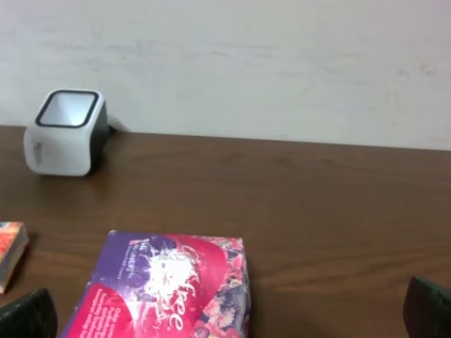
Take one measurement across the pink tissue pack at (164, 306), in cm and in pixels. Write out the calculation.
Real span ≈ 11.4 cm
Edges: (77, 306), (249, 306)
Span in the image = 249 - 77 = 172 px
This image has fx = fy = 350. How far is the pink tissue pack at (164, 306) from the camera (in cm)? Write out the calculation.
Depth = focal length × real span / span in the image = 350 × 11.4 / 172 = 23.2 cm
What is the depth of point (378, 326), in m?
0.291
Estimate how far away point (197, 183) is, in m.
0.472
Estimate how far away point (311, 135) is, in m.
0.593
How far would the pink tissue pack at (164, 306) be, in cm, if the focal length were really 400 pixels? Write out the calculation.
Depth = focal length × real span / span in the image = 400 × 11.4 / 172 = 26.5 cm
